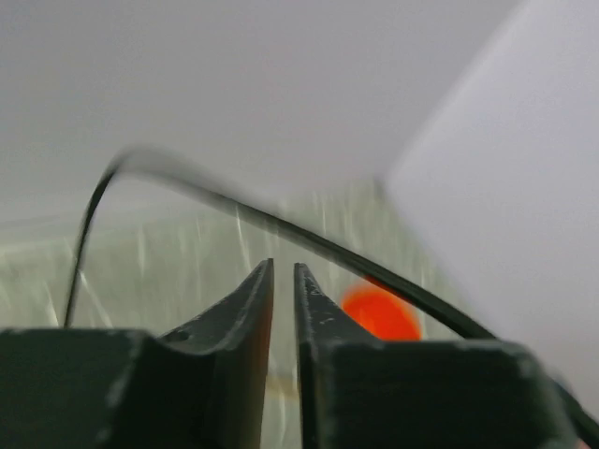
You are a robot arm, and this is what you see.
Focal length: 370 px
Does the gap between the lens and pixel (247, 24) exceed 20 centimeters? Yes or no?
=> yes
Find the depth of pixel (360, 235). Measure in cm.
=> 69.2
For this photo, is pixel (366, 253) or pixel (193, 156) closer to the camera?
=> pixel (193, 156)
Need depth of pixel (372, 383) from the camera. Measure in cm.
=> 3.1
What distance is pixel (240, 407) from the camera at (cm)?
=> 6.3
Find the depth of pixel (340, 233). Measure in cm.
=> 67.2
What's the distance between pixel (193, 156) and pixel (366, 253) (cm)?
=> 35.2
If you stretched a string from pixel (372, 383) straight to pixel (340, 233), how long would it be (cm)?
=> 64.5
